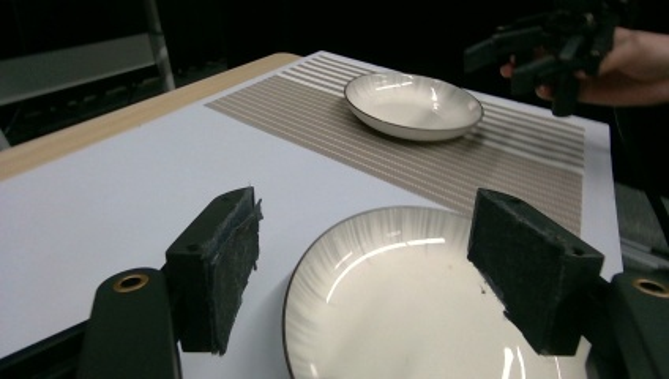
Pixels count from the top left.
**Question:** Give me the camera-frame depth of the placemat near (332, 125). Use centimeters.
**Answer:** About 44.0 cm.

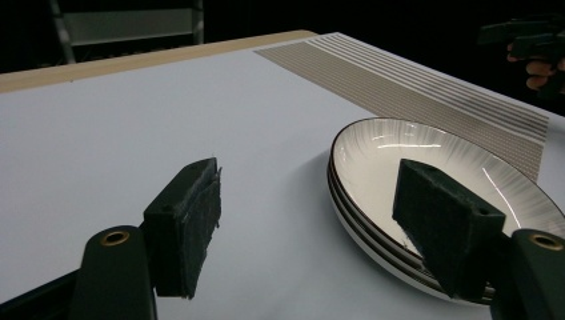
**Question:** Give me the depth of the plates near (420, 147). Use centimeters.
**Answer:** About 29.7 cm.

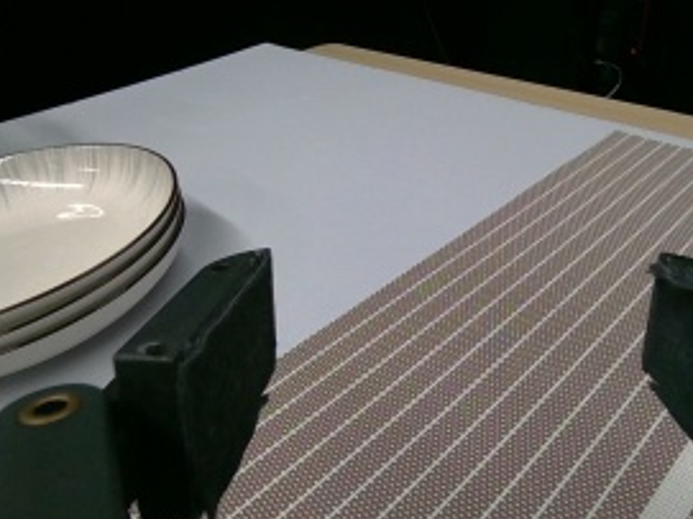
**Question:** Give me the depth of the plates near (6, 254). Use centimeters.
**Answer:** About 34.2 cm.

